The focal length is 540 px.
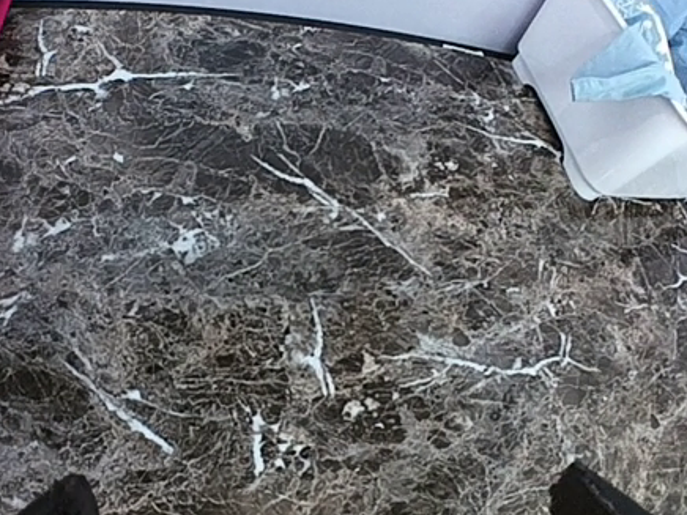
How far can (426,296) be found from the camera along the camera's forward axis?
42.2cm

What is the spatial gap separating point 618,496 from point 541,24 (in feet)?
2.00

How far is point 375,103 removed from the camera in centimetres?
50.0

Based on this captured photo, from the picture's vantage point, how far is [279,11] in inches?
20.76

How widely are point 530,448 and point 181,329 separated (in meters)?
0.28

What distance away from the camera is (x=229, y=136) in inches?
16.37

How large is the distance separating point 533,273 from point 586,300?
0.07 m

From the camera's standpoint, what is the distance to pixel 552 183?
0.56 meters

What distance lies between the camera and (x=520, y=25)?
631 millimetres

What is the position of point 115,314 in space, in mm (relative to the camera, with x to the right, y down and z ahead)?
(-144, 37, 322)

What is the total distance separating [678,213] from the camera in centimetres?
65.5

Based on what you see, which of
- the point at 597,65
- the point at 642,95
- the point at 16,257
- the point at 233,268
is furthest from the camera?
the point at 597,65

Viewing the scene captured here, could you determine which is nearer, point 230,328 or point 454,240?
point 230,328

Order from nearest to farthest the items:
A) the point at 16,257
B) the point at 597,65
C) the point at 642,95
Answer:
1. the point at 16,257
2. the point at 642,95
3. the point at 597,65

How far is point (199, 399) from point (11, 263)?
0.15 metres

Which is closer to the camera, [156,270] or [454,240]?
[156,270]

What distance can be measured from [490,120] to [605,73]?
14.4 centimetres

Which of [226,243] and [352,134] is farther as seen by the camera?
[352,134]

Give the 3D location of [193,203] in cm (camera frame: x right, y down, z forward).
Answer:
(-10.8, -3.8, 37.7)

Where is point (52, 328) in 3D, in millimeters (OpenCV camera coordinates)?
(-179, 46, 300)

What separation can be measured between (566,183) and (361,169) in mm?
260

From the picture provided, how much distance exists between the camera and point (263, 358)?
1.146 ft

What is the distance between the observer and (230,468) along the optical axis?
12.16 inches
